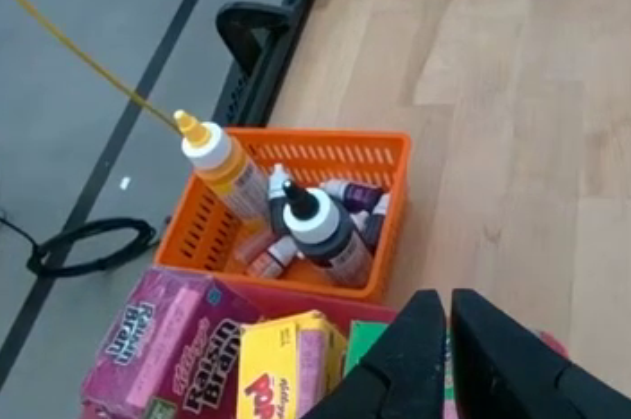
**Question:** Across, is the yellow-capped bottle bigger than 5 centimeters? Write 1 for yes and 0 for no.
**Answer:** 0

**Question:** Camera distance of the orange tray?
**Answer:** about 39 centimeters

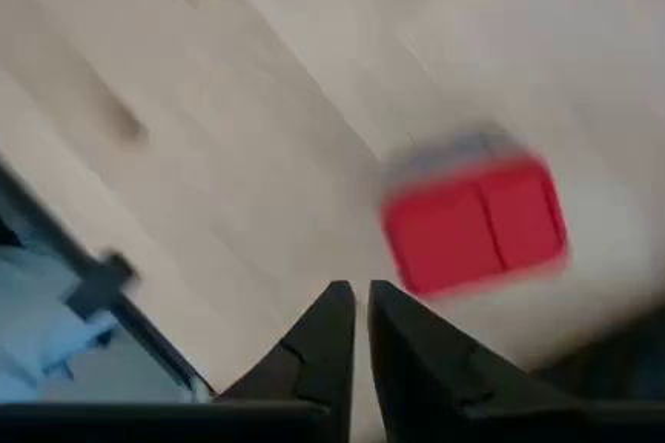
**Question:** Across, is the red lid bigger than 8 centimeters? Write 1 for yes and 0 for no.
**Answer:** 0

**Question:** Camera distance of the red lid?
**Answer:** about 19 centimeters

